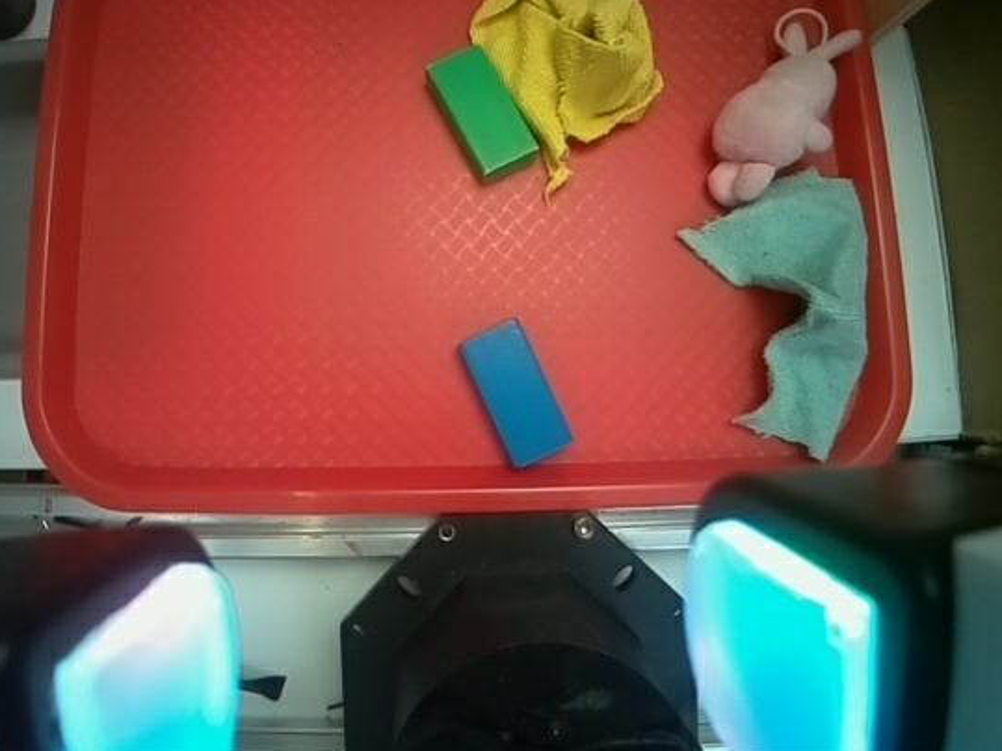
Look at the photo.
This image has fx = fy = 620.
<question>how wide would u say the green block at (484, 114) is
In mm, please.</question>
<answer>31 mm</answer>
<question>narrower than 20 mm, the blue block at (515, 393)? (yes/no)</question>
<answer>No</answer>
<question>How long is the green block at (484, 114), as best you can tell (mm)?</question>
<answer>63 mm</answer>
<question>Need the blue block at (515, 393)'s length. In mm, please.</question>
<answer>63 mm</answer>
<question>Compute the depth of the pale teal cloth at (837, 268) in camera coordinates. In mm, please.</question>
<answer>273 mm</answer>
